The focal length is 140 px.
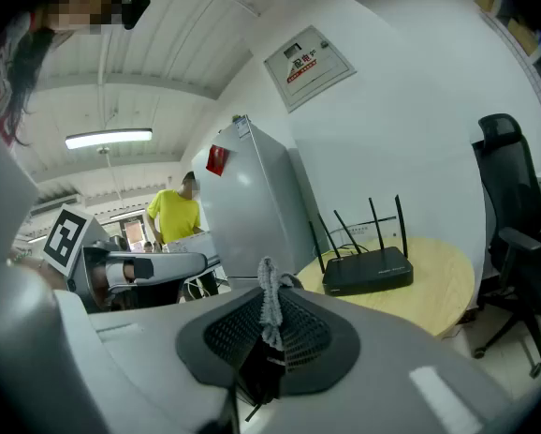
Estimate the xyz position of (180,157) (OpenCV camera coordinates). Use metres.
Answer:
(-1.901, -1.240, 2.574)

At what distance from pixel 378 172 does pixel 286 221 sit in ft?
1.69

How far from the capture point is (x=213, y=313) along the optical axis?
0.06 metres

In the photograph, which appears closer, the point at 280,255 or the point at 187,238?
the point at 280,255

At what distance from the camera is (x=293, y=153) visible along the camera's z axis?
1.03 meters

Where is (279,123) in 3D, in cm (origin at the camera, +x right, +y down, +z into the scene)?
(6.9, -77.0, 103.7)

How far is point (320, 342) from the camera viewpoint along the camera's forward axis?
0.172ft

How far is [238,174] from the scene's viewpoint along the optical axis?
677 mm

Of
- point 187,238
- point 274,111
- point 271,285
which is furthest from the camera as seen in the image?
point 274,111

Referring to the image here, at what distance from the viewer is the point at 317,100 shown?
0.64m

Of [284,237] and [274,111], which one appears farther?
[274,111]

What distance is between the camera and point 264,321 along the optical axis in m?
0.09

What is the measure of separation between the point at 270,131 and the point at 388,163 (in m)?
0.94

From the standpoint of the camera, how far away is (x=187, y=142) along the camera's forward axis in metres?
2.27

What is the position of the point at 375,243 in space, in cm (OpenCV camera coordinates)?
(48.6, 12.1, 55.3)

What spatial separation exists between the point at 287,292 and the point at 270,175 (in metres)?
0.62

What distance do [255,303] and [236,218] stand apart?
67.3 centimetres

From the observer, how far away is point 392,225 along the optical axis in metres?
0.55

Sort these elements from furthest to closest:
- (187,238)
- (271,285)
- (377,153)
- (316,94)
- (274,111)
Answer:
1. (274,111)
2. (187,238)
3. (316,94)
4. (377,153)
5. (271,285)

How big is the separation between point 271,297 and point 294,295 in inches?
0.74

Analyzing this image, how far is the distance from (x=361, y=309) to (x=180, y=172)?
343.5cm

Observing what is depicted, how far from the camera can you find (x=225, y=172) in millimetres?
712

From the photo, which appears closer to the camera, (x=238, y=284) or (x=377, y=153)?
(x=377, y=153)
